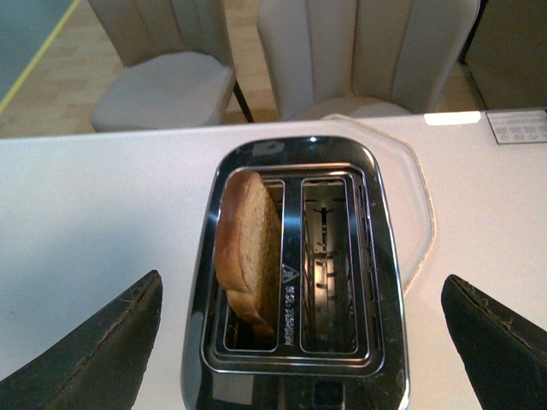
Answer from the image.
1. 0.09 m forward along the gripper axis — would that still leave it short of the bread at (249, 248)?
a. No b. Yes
b
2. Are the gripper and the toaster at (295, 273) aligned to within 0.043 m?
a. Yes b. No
b
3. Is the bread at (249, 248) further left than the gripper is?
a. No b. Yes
b
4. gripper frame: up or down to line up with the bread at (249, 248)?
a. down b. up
a
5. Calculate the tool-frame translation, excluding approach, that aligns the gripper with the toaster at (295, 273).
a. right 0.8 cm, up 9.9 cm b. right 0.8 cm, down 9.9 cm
b
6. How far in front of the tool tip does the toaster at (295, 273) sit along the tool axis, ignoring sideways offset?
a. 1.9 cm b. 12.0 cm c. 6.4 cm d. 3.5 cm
b
